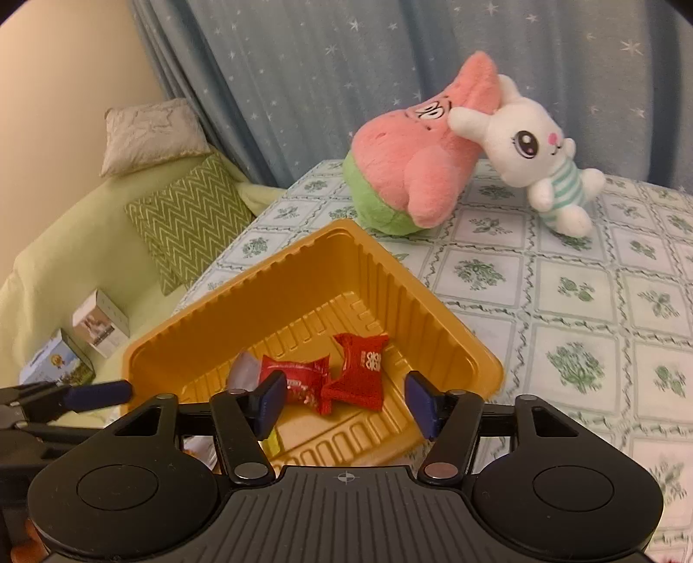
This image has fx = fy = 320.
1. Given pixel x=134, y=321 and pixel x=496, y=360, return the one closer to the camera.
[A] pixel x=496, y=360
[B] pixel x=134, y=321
A
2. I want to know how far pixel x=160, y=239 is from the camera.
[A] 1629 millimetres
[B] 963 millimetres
B
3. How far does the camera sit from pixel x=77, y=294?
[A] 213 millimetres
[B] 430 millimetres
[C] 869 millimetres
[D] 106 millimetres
C
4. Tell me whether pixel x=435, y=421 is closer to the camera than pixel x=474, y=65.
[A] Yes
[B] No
A
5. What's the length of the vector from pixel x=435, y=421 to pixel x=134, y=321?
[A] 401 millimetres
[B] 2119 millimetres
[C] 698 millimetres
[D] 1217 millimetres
D
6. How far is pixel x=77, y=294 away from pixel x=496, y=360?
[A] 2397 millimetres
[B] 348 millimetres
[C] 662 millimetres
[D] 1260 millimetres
D
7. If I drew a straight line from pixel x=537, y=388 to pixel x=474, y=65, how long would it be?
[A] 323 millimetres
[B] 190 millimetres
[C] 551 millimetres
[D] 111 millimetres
A
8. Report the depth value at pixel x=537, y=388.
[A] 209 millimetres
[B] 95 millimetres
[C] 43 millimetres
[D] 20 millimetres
A
